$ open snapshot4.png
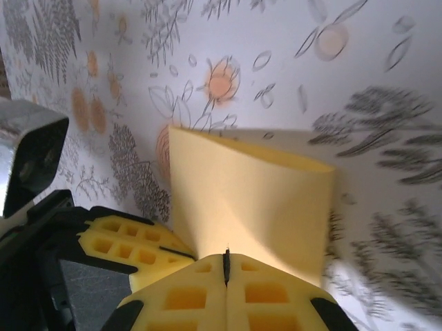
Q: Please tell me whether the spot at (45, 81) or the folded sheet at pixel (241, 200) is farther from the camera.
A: spot at (45, 81)
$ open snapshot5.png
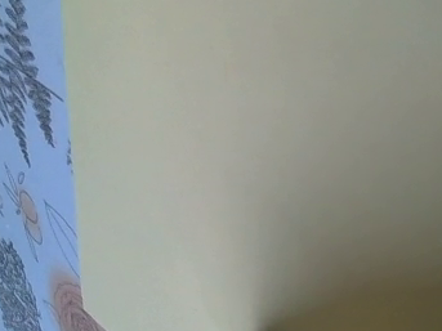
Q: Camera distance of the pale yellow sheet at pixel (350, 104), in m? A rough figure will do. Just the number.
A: 0.06
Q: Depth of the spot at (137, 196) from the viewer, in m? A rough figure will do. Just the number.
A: 0.11
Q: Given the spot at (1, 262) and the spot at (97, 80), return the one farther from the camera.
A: spot at (1, 262)
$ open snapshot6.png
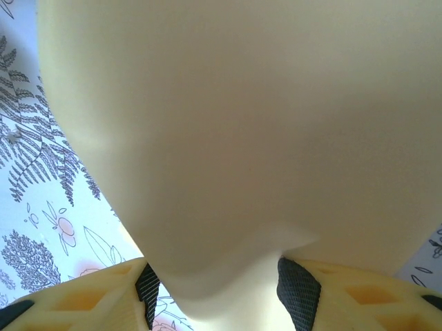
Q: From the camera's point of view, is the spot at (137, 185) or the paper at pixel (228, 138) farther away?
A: spot at (137, 185)
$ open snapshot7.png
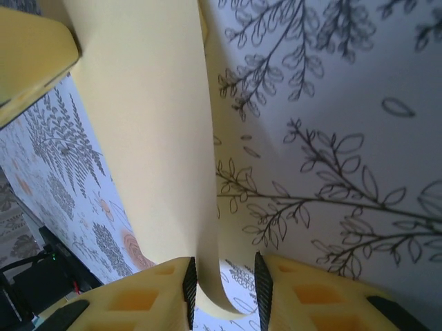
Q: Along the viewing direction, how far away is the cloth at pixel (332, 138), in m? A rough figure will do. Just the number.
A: 0.06
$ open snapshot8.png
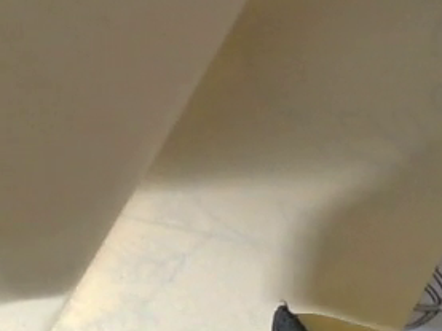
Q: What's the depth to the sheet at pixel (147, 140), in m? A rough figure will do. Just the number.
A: 0.09
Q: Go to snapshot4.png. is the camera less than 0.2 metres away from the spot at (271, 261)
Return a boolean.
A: true
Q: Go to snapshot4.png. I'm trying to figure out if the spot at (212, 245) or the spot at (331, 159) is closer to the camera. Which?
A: spot at (331, 159)
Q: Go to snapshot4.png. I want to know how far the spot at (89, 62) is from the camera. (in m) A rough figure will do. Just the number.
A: 0.21
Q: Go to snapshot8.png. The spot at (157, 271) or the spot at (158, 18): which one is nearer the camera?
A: spot at (158, 18)
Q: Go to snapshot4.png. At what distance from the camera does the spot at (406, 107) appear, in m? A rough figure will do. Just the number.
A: 0.07
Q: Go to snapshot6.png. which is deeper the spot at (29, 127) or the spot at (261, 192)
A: spot at (29, 127)
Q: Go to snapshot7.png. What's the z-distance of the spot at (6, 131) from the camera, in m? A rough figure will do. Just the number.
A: 0.33
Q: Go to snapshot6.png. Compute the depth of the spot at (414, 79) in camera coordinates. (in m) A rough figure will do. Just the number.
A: 0.06
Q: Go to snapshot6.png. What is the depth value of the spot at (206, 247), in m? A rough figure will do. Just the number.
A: 0.10
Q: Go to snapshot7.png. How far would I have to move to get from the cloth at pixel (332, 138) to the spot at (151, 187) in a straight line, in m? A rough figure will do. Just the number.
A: 0.09
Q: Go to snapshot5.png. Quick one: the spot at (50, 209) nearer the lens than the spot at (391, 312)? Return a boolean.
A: false
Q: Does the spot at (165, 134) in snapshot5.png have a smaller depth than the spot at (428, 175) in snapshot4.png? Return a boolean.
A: false
